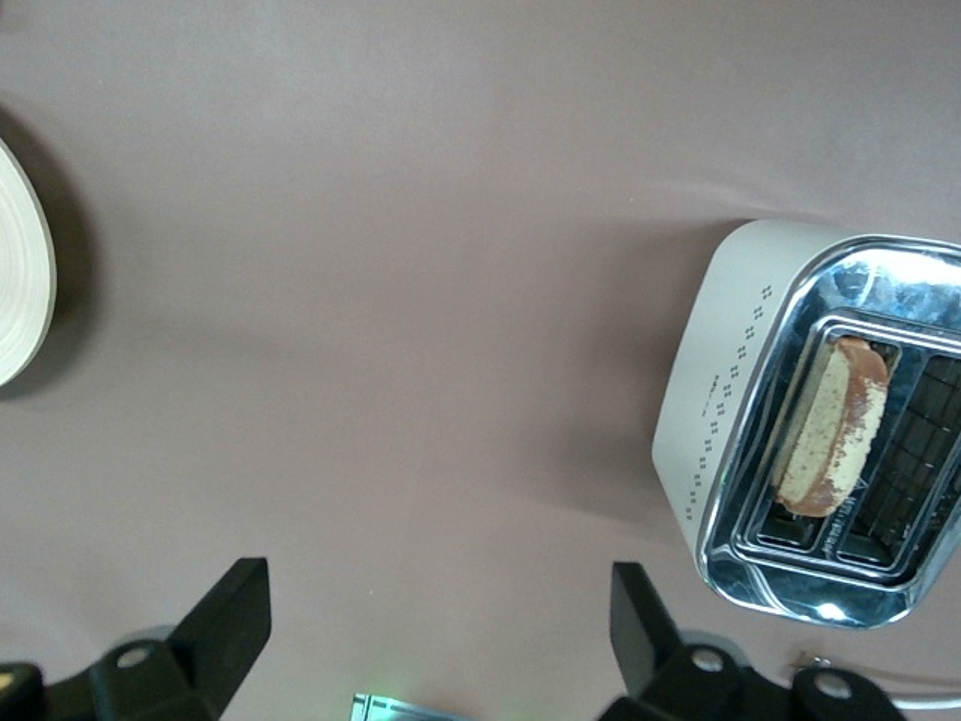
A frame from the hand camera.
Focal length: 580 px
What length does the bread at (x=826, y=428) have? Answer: I'd put the bread at (x=826, y=428) at 0.104 m.
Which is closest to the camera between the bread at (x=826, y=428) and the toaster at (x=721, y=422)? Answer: Going with the bread.
